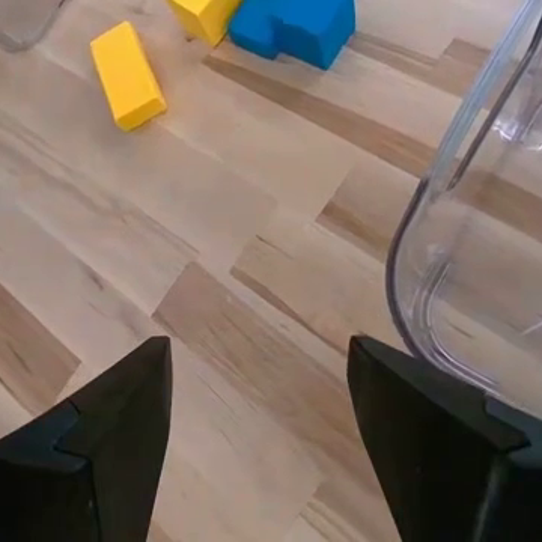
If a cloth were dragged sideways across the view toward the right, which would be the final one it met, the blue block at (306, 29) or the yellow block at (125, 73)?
the blue block
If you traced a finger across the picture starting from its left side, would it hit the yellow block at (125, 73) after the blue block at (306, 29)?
no
